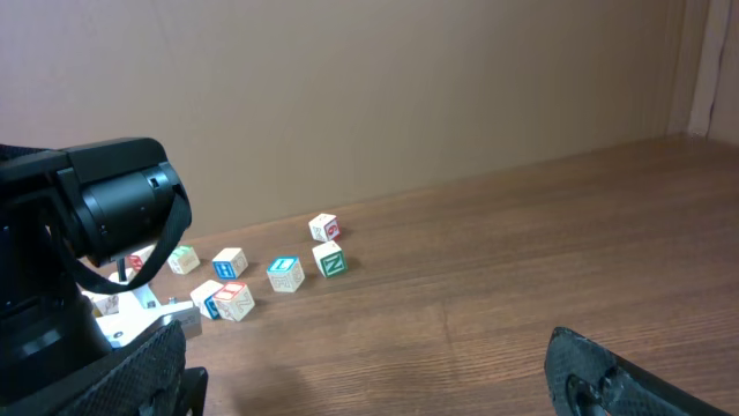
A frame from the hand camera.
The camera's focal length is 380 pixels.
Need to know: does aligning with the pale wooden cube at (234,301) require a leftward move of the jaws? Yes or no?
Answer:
yes
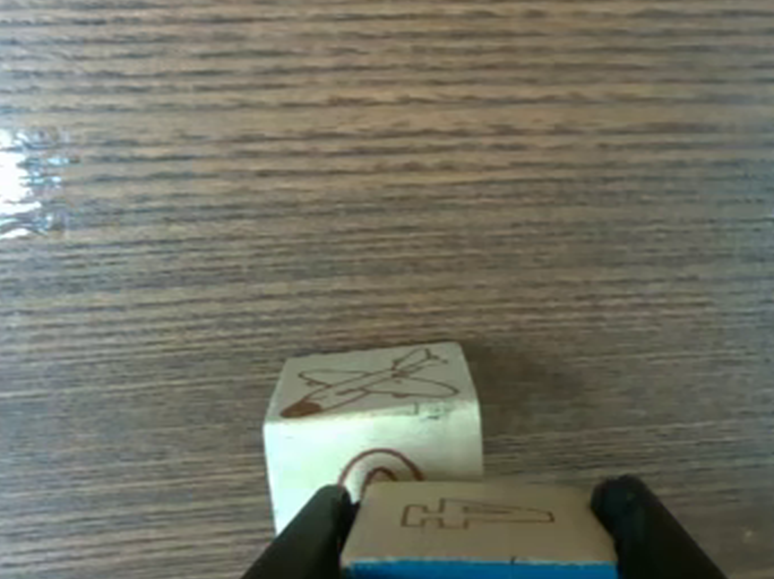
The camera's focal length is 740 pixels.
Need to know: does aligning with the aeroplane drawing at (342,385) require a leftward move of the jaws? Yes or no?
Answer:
yes
